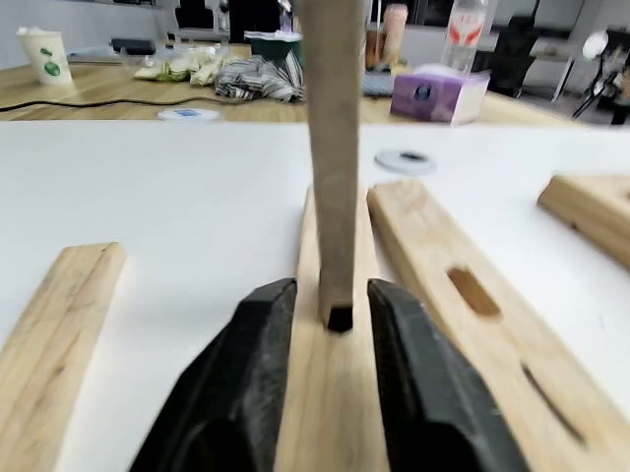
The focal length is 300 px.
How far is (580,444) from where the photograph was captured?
7.9 centimetres

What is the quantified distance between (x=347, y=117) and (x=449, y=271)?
9.2cm

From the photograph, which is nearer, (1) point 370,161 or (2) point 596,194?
(2) point 596,194

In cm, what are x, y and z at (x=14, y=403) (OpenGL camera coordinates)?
(-9.3, -4.4, -8.8)

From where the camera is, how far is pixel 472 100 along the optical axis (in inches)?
17.77

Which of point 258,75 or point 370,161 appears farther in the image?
point 258,75

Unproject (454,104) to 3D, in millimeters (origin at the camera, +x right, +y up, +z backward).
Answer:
(191, 226, -438)

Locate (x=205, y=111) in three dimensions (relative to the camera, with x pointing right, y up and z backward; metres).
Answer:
(-0.163, 0.203, -0.412)

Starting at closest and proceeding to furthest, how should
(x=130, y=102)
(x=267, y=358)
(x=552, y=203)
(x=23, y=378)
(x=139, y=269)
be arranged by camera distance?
(x=267, y=358) < (x=23, y=378) < (x=139, y=269) < (x=552, y=203) < (x=130, y=102)

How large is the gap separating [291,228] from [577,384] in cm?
14.8

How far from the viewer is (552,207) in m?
0.214

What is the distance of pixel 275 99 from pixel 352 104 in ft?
1.662

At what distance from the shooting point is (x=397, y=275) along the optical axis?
6.08 inches

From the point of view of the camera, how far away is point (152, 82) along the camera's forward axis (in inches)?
22.30

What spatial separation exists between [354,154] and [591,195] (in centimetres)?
19.7

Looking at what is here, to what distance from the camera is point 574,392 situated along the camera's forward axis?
9.1cm

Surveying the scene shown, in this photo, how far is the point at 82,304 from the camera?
119 mm

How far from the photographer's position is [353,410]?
0.090 metres

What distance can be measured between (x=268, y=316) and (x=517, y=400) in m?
0.077

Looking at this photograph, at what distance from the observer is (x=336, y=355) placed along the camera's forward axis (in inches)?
4.07

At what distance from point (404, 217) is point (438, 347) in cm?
11.4

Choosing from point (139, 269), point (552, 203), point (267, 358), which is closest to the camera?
point (267, 358)

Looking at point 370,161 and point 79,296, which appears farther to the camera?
point 370,161
